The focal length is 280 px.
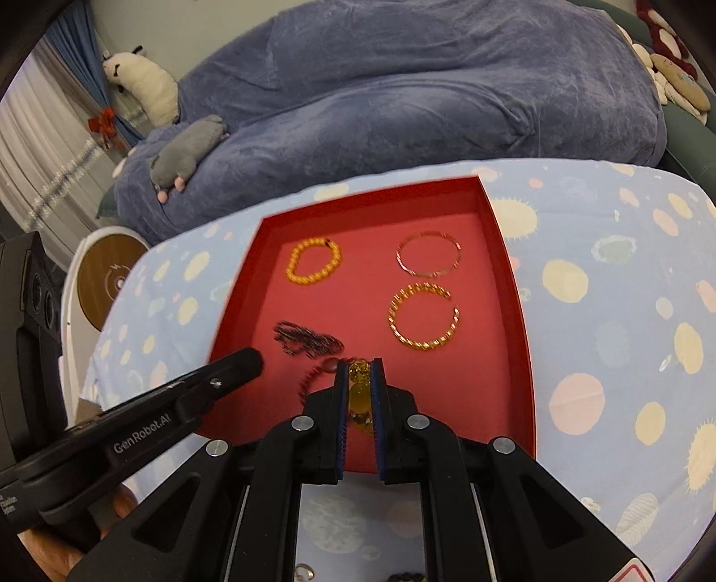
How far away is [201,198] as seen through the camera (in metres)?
0.85

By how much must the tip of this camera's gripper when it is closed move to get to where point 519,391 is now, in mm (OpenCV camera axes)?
(97, 19, 15)

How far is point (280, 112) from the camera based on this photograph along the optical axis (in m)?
0.96

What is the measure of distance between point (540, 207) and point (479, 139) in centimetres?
51.4

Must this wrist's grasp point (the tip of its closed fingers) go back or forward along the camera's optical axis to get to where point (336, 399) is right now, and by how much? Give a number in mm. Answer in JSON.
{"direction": "back", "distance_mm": 38}

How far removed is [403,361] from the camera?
0.680ft

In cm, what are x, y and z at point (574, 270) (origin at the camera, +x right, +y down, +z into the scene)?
(19.3, -2.8, 19.3)

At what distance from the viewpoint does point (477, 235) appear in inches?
9.66

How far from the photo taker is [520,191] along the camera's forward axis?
0.26 metres

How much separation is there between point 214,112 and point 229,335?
1429 mm

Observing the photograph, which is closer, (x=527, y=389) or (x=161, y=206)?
(x=527, y=389)

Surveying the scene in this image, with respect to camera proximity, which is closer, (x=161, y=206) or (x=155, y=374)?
(x=155, y=374)

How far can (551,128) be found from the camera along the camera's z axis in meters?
0.51

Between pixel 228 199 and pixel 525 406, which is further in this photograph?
pixel 228 199

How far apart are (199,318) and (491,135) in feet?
2.57

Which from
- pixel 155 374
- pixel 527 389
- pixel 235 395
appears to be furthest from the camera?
pixel 155 374

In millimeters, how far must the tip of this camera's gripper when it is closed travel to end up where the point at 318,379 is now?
102

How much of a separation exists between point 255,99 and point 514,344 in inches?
55.32

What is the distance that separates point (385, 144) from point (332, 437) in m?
0.76

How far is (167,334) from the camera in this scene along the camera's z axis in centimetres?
33.0

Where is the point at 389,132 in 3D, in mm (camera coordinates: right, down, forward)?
(82, -453, 642)

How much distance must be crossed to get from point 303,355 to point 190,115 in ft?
5.30

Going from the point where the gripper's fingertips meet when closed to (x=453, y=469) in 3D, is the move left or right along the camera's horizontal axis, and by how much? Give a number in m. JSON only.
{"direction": "right", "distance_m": 0.022}

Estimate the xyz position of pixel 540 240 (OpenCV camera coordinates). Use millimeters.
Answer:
(173, -59, 221)

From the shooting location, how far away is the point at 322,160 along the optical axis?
2.350ft

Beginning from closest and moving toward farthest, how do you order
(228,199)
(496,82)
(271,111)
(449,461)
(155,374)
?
(449,461), (155,374), (496,82), (228,199), (271,111)

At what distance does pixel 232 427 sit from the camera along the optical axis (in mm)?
219
